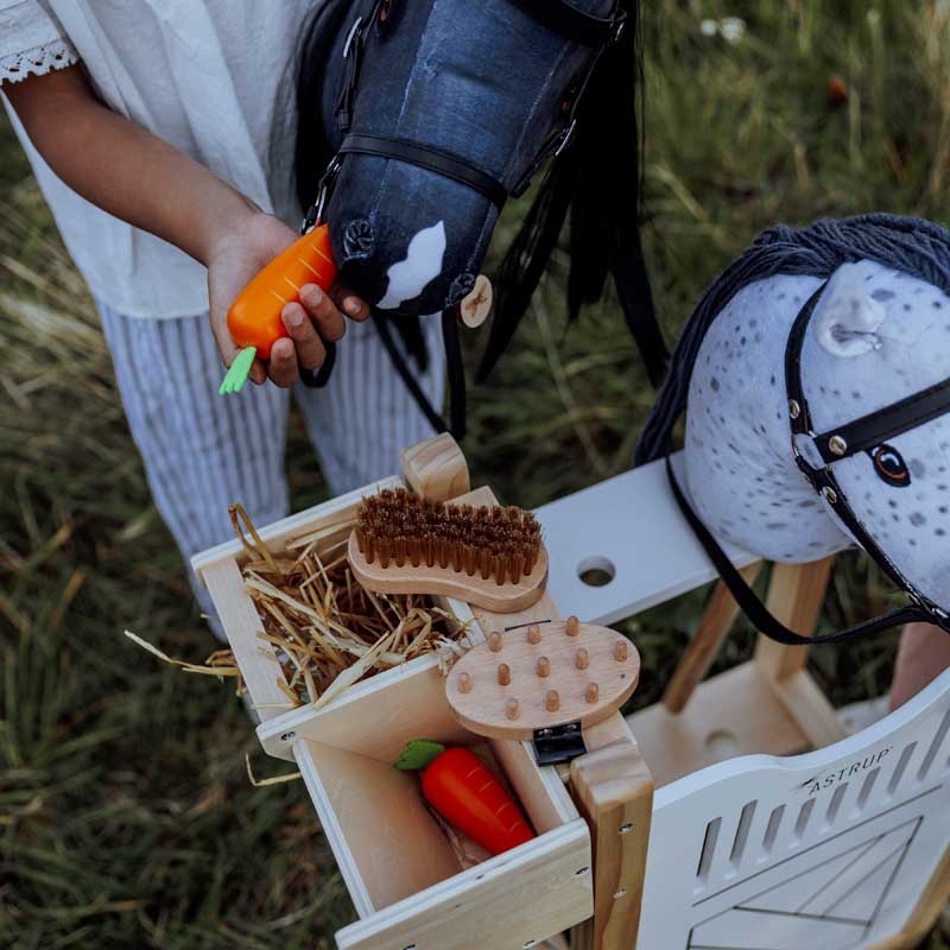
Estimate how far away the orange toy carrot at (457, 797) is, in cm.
68.9
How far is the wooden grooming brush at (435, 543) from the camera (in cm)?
66.7
